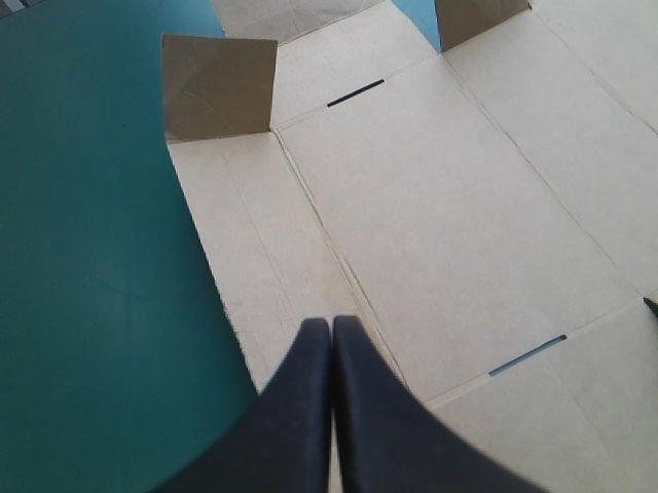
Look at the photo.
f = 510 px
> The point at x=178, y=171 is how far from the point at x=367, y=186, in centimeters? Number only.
16.5
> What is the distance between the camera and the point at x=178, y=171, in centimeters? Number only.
44.4
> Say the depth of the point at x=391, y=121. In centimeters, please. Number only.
46.3
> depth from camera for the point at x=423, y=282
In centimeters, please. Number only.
38.7
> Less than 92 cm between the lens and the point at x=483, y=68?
yes
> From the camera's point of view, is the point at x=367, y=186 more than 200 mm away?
yes
